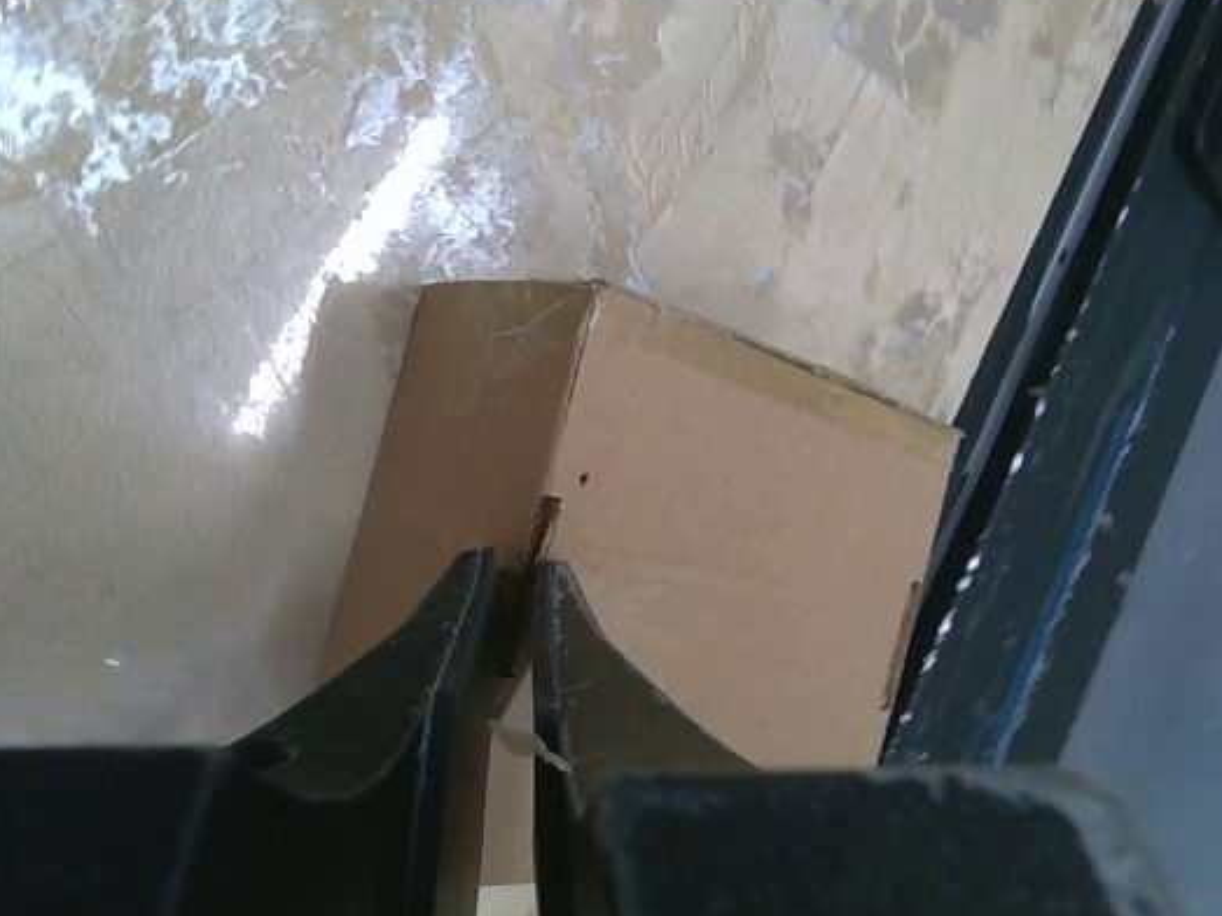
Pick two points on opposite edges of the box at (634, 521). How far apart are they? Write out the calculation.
True size ≈ 11.8 cm
Edges: (378, 458), (915, 592)
Apparent size = sqrt((915 - 378)^2 + (592 - 458)^2) = 553 px
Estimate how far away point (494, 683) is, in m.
0.13
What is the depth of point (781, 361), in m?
0.17
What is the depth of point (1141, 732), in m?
0.42
